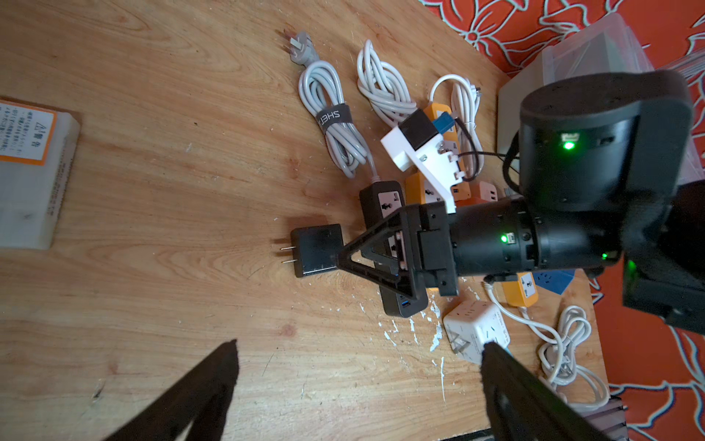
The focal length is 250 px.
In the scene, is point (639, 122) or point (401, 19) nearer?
point (639, 122)

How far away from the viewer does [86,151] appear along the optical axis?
20.2cm

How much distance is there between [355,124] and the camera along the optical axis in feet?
1.143

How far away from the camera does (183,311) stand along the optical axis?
0.212 m

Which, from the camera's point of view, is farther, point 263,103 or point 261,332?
point 263,103

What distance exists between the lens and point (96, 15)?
22.4cm

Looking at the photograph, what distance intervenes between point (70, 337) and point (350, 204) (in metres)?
0.261

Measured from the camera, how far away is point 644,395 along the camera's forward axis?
0.550 meters

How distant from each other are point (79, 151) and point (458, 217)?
307 mm

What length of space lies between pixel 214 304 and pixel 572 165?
285 mm

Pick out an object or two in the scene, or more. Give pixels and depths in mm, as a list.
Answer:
- tabletop [152,191]: 219 mm

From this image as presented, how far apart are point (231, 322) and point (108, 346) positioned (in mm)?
84

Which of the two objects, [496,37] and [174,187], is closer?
[174,187]

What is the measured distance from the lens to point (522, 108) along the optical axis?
152mm

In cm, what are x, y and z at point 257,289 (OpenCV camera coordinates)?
(-9.8, 7.1, 24.4)

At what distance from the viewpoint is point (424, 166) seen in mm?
223

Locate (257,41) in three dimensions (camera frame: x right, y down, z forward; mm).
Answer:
(-120, -195, 298)

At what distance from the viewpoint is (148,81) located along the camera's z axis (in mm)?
234
